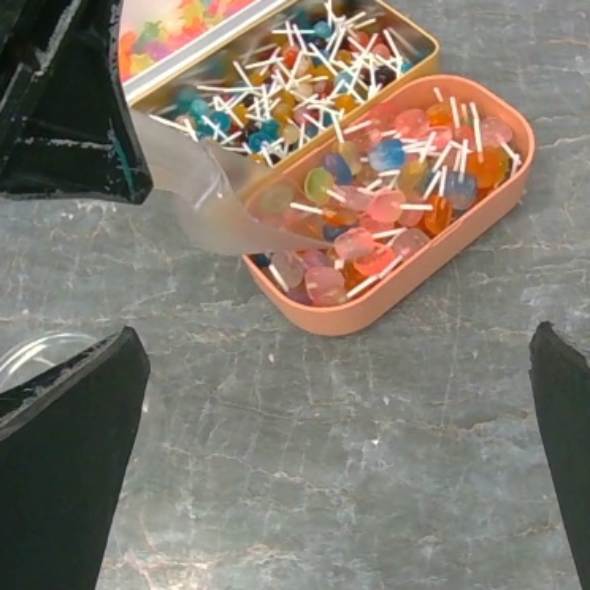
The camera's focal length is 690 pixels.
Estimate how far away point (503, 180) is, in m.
0.418
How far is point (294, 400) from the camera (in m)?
0.392
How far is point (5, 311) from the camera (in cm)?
44.5
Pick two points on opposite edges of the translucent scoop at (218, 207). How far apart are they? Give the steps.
Actual size: about 5.1 cm
Edge pixels: (201, 248), (240, 156)
Size in the image = sqrt((240 - 201)^2 + (248 - 156)^2) = 100 px
